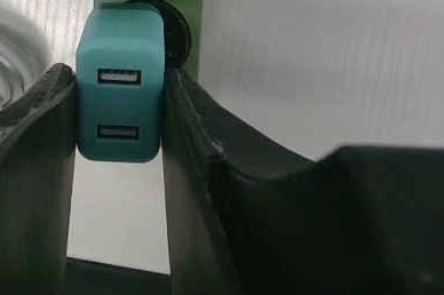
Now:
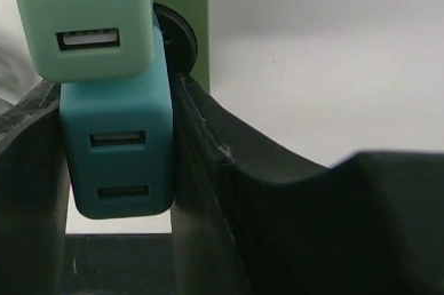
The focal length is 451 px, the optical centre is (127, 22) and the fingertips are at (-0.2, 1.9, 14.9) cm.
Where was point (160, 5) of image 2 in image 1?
[166, 2]
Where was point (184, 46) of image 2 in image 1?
[181, 39]
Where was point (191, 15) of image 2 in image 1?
[189, 14]
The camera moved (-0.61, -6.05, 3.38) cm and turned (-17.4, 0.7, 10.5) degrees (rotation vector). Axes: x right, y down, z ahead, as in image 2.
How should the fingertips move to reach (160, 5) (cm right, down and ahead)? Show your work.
Same point in image 1: (166, 2)
Lens distortion: small
With the camera's turn undone = (166, 2) rotated by (17.4, -0.7, -10.5) degrees = (145, -148)
Parallax in y = -148 - 5 = -153 px
Pixels from centre = -148 - 22 = -170 px
Depth = (focal length * move down - pixels from centre * move ahead) / parallax = (451 * (-6.05) - (-170) * 3.38) / (-153) = (-2728.55 - (-574.6)) / (-153) = -2153.95 / (-153) = 14.1 cm
Right of the camera = (x - centre x) * depth / focal length = (160 - 127) * 14.1 / 451 = 1.0 cm
Down from the camera = (y - centre y) * depth / focal length = (5 - 22) * 14.1 / 451 = -0.5 cm
Offset = (right, down, depth) - fingertips = (1.0, -0.5, 14.1) - (-0.2, 1.9, 14.9) = (1.2, -2.4, -0.8) cm
Between the fingers? no
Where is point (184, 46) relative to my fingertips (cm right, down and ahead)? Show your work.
Same point in image 1: (181, 39)
Lens distortion: small
With the camera's turn undone = (181, 39) rotated by (17.4, -0.7, -10.5) degrees = (167, -110)
Parallax in y = -110 - 46 = -156 px
Pixels from centre = -110 - 22 = -132 px
Depth = (focal length * move down - pixels from centre * move ahead) / parallax = (451 * (-6.05) - (-132) * 3.38) / (-156) = (-2728.55 - (-446.16)) / (-156) = -2282.39 / (-156) = 14.6 cm
Right of the camera = (x - centre x) * depth / focal length = (184 - 127) * 14.6 / 451 = 1.8 cm
Down from the camera = (y - centre y) * depth / focal length = (46 - 22) * 14.6 / 451 = 0.8 cm
Offset = (right, down, depth) - fingertips = (1.8, 0.8, 14.6) - (-0.2, 1.9, 14.9) = (2.0, -1.1, -0.3) cm
Between the fingers? maybe
